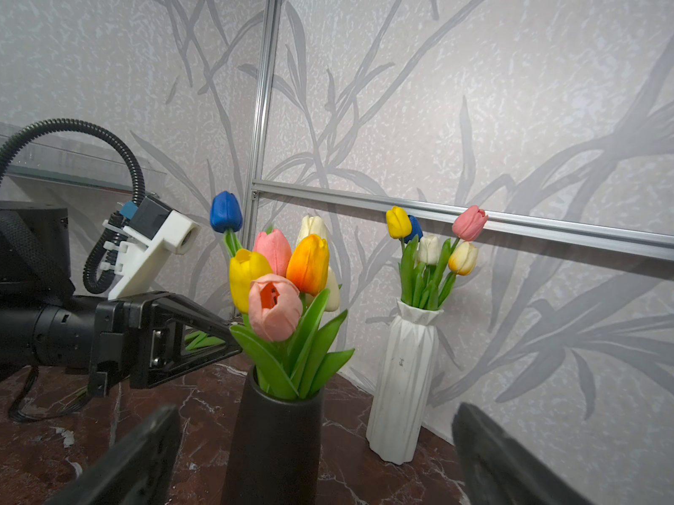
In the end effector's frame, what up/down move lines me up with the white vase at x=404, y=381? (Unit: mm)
270 mm down
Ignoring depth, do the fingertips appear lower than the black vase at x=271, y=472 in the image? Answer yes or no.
No
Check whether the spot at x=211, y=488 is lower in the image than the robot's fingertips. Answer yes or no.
Yes
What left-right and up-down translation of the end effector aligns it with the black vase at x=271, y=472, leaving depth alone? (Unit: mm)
32 mm to the left, 163 mm down
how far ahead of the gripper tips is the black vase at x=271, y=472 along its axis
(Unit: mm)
70 mm
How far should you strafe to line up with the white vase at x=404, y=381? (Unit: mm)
142 mm to the right
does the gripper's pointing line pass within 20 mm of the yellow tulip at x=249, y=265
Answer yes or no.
No
